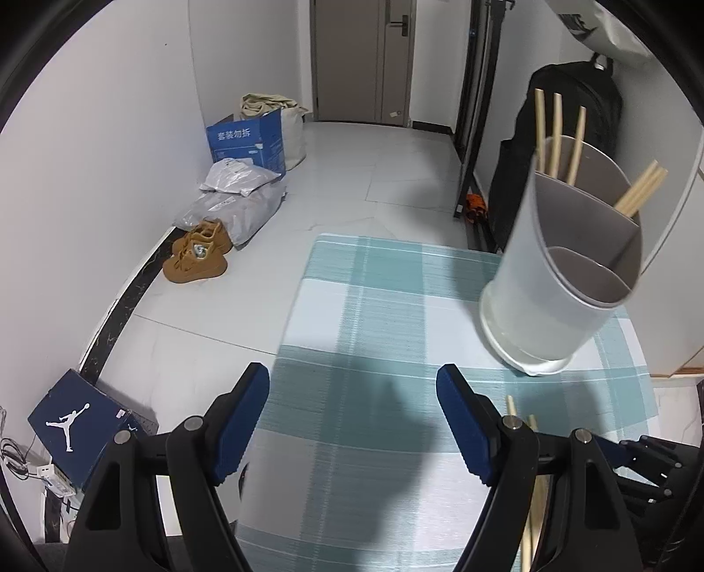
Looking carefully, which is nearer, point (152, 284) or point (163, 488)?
point (163, 488)

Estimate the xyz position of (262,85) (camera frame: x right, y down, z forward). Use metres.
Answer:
(-0.565, -1.351, 1.238)

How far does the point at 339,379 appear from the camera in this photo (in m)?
0.198

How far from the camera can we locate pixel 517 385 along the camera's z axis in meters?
0.193

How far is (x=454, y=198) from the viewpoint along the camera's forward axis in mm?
1183

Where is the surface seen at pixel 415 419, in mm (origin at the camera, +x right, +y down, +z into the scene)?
(46, 85, 180)

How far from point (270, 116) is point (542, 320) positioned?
1.260 meters

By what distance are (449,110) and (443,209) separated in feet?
4.759

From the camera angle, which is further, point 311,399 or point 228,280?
point 228,280

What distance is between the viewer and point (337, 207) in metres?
1.101

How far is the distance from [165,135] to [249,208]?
0.485m

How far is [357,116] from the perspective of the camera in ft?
6.579

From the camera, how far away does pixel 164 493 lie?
0.375 meters

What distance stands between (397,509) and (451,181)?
1502mm

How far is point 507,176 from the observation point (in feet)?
1.587

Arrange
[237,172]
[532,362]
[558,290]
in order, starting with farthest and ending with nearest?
[237,172]
[532,362]
[558,290]

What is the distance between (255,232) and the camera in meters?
0.977

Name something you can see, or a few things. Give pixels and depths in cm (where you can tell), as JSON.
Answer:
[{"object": "grey divided utensil holder", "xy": [559, 281], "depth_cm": 13.0}, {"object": "blue carton", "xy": [247, 141], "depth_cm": 96.6}, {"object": "teal checked cloth", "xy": [374, 317], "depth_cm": 23.6}, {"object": "black backpack", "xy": [568, 114]}, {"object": "shoebox", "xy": [75, 427]}]
